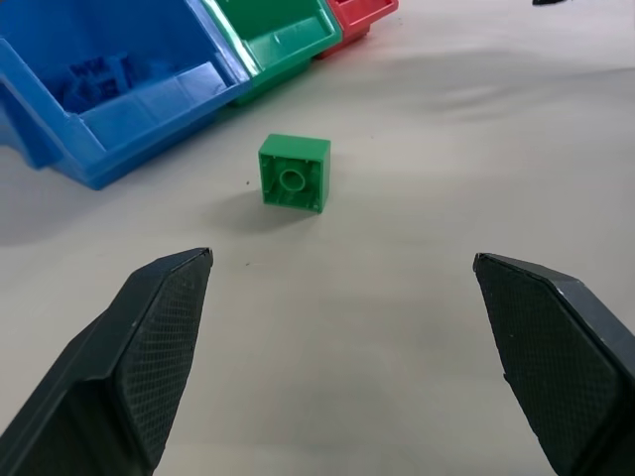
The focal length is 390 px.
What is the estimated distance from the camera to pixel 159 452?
69 millimetres

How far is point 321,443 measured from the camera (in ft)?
0.361

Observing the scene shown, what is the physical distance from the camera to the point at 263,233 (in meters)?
0.191

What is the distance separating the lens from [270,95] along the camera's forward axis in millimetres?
307

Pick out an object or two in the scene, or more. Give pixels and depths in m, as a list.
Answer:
- green block (294,173): 0.190 m

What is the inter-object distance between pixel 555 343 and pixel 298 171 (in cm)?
13.9

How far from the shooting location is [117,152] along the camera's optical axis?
18.9cm

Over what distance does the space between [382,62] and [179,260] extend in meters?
0.333

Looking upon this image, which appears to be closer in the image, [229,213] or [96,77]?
[229,213]

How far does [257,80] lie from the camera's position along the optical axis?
25.6 centimetres

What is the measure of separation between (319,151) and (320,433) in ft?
0.400

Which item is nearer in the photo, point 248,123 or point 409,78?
point 248,123

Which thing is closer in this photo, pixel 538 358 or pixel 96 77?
pixel 538 358

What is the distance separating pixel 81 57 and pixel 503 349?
0.329m

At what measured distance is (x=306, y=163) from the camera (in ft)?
0.601

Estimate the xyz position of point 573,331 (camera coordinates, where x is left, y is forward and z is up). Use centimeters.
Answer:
(-4.4, 6.5, -1.6)

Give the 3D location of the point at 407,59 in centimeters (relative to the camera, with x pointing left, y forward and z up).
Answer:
(-8.5, 36.5, 16.9)

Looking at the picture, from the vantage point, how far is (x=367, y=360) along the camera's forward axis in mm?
133
